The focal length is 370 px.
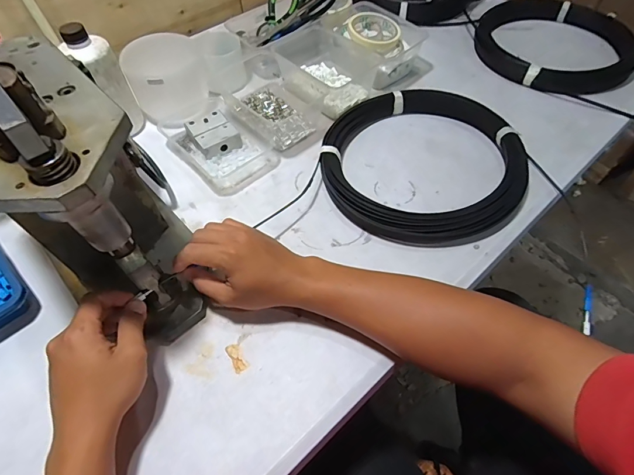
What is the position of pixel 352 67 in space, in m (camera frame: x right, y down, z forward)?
(0.066, -0.312, 0.678)

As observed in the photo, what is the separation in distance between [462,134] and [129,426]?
1.954 feet

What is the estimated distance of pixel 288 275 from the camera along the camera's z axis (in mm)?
389

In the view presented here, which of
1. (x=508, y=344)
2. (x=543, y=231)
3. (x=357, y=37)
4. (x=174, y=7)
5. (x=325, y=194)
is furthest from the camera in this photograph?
(x=543, y=231)

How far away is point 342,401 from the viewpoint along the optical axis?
371 millimetres

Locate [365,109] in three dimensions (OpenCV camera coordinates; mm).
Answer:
(79, -207, 596)

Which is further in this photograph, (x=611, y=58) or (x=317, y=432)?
(x=611, y=58)

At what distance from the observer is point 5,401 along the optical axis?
0.381m

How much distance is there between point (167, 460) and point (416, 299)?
0.927 feet

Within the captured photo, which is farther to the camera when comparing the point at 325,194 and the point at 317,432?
the point at 325,194

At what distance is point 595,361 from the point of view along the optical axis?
0.951ft

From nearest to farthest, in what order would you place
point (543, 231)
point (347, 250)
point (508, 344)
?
point (508, 344) < point (347, 250) < point (543, 231)

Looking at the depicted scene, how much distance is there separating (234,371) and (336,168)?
0.305m

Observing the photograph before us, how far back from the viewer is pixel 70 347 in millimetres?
317

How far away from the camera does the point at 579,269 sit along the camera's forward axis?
4.171ft

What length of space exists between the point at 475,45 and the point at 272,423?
74.8 centimetres

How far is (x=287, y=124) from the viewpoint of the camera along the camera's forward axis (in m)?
0.609

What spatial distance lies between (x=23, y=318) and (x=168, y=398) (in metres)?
0.207

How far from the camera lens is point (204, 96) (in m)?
0.645

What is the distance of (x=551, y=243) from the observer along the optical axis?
4.287 feet

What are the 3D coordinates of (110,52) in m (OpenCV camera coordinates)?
(-0.292, -0.262, 0.521)

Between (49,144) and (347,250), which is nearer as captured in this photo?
(49,144)

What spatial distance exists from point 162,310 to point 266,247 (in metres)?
0.146
